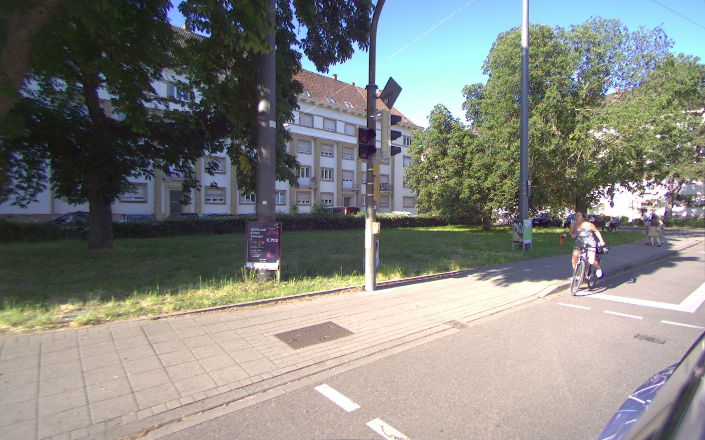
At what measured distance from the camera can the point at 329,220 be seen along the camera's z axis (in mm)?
26268

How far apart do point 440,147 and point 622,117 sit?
38.4 feet

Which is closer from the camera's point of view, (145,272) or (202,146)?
(145,272)

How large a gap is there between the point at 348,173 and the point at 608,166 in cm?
3337

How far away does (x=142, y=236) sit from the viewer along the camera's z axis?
725 inches

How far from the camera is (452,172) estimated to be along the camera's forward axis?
2731 centimetres

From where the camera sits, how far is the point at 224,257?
1030 cm

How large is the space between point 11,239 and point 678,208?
69174 millimetres

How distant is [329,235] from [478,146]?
554 inches

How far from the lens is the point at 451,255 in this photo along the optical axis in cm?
1114

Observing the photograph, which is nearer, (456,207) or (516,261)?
(516,261)

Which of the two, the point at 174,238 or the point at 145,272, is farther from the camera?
the point at 174,238

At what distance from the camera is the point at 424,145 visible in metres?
29.5

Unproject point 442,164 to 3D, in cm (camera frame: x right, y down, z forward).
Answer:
(722, -378, 2771)

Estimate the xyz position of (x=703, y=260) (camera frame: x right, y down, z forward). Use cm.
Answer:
(1178, 144, 1208)

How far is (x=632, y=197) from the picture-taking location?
54094mm

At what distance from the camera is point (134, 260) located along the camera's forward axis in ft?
31.6

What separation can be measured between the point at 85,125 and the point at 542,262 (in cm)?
1461

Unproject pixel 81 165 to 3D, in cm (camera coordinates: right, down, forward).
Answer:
(-866, -158, 1186)

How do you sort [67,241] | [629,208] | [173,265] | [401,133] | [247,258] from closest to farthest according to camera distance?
[401,133], [247,258], [173,265], [67,241], [629,208]

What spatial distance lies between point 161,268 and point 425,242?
10.2 m

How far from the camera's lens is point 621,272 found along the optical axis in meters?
9.80

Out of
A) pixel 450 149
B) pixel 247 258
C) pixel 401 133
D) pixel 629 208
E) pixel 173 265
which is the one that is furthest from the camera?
pixel 629 208
